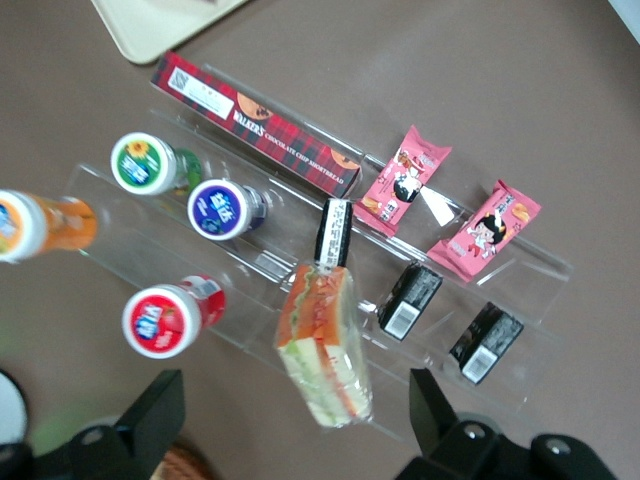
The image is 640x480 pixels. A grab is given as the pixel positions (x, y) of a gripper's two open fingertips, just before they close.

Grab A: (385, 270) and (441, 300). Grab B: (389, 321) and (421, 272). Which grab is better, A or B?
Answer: A

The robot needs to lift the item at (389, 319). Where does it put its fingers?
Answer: [[389, 272], [421, 321]]

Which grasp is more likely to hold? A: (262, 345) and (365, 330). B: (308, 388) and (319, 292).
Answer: A

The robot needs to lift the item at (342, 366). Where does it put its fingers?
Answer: [[265, 336], [361, 329]]

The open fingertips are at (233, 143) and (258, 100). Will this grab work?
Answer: Yes

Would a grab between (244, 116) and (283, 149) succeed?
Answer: No

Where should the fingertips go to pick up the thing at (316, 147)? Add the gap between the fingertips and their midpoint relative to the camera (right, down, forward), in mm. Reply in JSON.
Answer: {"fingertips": [[245, 154], [274, 105]], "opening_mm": 63, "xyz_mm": [-70, -121, 423]}

